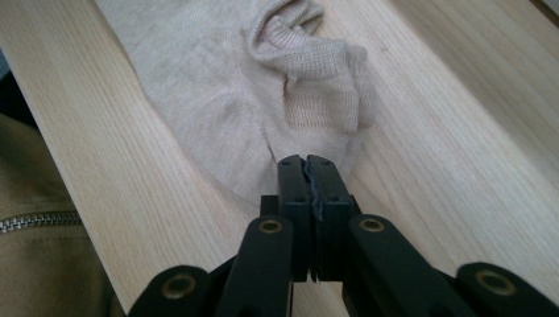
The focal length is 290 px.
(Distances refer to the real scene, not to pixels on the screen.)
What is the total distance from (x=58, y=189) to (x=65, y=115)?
0.061m

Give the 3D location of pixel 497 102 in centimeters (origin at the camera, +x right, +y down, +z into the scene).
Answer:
(9.1, -2.3, 11.8)

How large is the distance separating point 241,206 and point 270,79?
5.5 centimetres

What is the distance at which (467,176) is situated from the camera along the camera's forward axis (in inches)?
4.53

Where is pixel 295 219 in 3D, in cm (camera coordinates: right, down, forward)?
(0.4, 1.5, 7.1)

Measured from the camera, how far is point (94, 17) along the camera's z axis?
151mm

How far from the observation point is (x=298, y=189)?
7.6 cm

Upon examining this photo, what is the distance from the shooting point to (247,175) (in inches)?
4.79

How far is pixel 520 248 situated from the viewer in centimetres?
10.9

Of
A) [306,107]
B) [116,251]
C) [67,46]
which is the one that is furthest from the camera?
[67,46]

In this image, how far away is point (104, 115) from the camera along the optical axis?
0.141 meters

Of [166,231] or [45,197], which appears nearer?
[166,231]

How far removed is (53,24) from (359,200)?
183mm

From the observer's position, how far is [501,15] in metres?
0.124

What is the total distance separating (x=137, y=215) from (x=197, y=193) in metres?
0.030

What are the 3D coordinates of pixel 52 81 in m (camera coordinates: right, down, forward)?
(-0.118, -0.040, 0.148)

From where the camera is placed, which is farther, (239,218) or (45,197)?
(45,197)

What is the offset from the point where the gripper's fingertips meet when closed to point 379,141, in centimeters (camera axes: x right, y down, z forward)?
(3.4, -1.3, 0.9)

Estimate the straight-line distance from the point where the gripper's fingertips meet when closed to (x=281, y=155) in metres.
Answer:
0.013

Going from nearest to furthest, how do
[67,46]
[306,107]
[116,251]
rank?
[306,107], [116,251], [67,46]

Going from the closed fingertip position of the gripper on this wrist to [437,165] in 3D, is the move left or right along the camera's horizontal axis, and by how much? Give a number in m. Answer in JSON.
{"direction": "right", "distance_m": 0.056}

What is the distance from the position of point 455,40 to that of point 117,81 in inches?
6.29

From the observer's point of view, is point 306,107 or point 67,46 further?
point 67,46

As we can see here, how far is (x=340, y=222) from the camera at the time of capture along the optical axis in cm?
6.9

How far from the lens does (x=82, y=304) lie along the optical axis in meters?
0.159

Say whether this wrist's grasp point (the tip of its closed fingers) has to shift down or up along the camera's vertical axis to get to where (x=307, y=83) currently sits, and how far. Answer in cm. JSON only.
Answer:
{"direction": "up", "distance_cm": 3.5}
